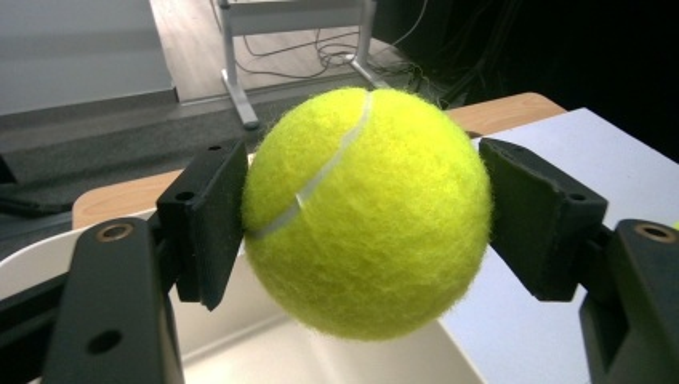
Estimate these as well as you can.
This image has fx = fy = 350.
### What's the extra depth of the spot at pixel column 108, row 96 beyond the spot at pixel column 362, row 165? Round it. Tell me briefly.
Something like 5 feet.

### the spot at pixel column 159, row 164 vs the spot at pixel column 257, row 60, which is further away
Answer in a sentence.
The farther one is the spot at pixel column 257, row 60.

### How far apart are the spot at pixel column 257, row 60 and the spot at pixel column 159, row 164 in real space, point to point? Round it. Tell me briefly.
Close to 3 feet.

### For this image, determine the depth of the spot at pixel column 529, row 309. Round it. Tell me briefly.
Close to 1 foot.

